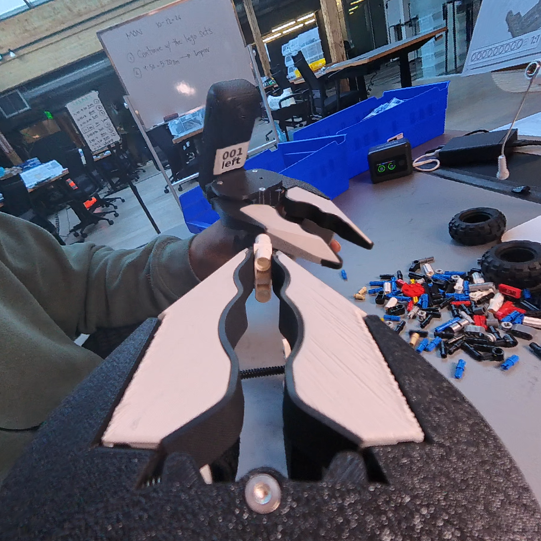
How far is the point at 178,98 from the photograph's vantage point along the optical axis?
2348 mm

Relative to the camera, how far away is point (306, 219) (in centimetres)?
30.5

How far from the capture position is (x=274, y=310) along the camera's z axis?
1.319ft

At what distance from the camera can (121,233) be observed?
4.001m

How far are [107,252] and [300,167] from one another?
13.35 inches

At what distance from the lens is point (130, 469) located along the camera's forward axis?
0.185 feet

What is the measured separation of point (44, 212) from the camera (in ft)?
13.818

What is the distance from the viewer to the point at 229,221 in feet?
0.926

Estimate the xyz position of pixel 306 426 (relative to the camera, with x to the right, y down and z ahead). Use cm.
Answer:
(0.8, 3.4, 7.0)

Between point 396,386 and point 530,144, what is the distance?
638 millimetres

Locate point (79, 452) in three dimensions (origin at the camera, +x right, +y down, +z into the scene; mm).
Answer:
(-36, 34, 59)

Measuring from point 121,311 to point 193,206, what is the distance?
0.320 meters

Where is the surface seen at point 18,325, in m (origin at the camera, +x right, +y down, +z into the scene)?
(-0.250, 0.054, 0.313)

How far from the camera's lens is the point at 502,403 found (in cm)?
22.2

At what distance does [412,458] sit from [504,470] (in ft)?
0.052

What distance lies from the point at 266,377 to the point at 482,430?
0.262m

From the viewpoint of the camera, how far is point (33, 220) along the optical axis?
10.829 feet
